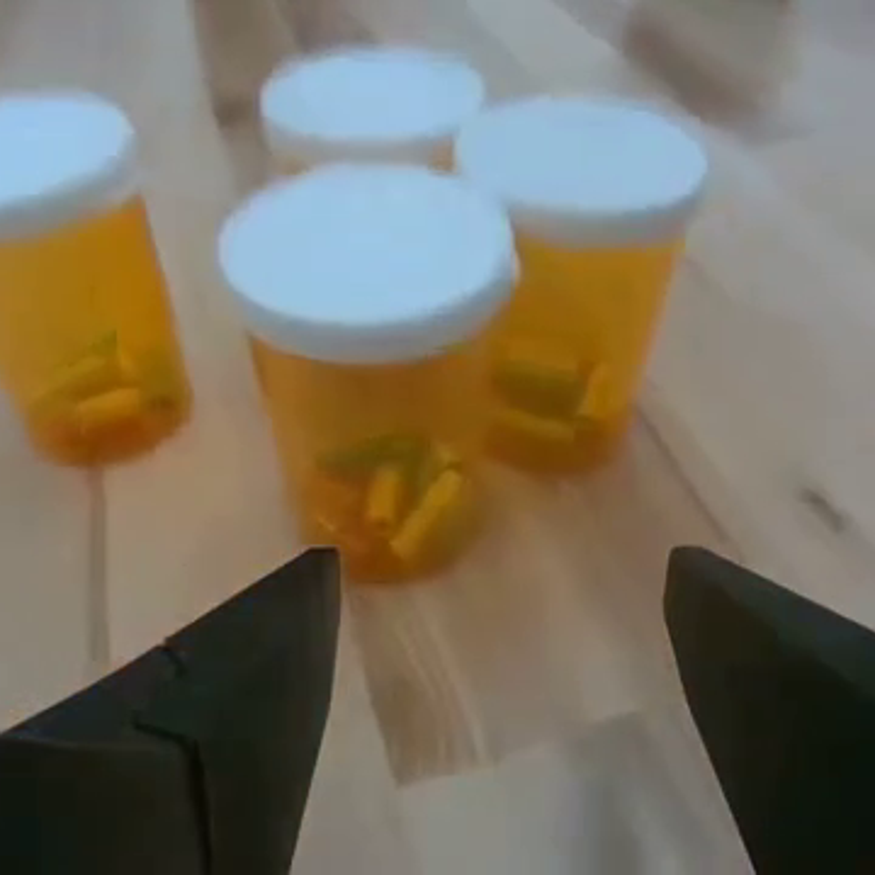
For alignment with the white-capped orange pill bottle seen at x=365, y=251, how should the TCP move across and up or down in its own frame (mm)? No need to be exact. Digits only. Count right and down as positive.
[-20, -41]
How far forward along the tool axis does the white-capped orange pill bottle seen at x=365, y=251 sit relative to the gripper's fingertips (mm)? No need to be exact. Digits only.
24
